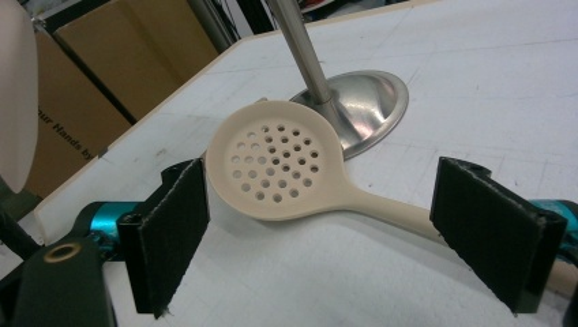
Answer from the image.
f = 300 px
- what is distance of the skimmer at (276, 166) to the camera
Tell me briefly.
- Somewhere near 227 mm.
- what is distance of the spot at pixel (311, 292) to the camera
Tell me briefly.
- Somewhere near 166 mm.
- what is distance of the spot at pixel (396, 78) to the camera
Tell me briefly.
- Somewhere near 276 mm.
